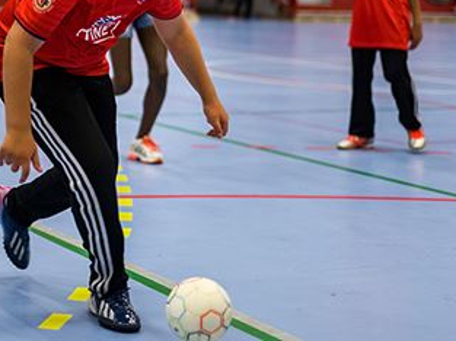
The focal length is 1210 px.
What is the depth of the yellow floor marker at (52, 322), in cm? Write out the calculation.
Edge pixels: (37, 327), (72, 315)
Physical size across the line of sight ≈ 11.9 cm
Size in the image = √((72 - 37)² + (327 - 315)²) = 37 px
Distance = focal length · physical size / size in the image = 1210 · 11.9 / 37 = 389.2 cm
